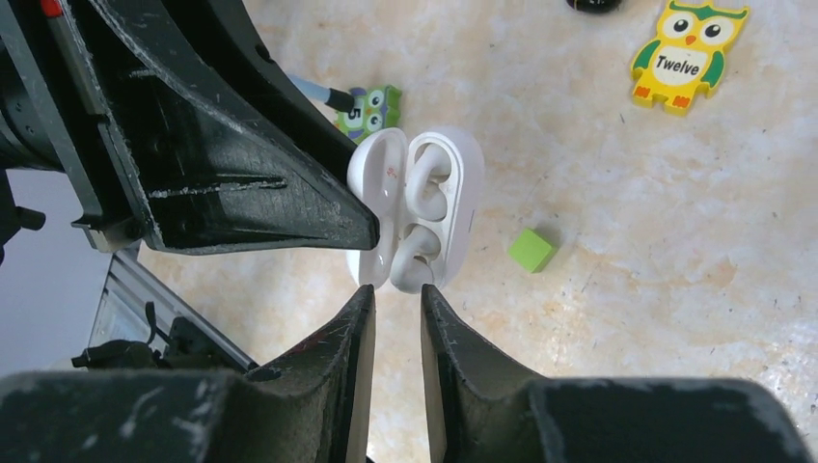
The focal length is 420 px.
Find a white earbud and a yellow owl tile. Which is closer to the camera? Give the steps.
White earbud: pixel (433, 164), depth: about 13.7 cm
Yellow owl tile: pixel (677, 68), depth: about 27.5 cm
Depths: 13.7 < 27.5
Closer to the camera: white earbud
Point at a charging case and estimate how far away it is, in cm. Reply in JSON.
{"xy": [384, 158], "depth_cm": 13.8}
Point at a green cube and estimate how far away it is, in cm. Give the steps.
Pixel: (532, 251)
Edges: (517, 240), (546, 263)
Apparent size = sqrt((546 - 517)^2 + (263 - 240)^2) = 37 px
Real size: about 2.7 cm
Depth = focal length * real size / apparent size = 420 * 2.7 / 37 = 30.6 cm
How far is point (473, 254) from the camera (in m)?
0.360
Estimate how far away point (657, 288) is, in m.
0.289
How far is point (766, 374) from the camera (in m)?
0.256
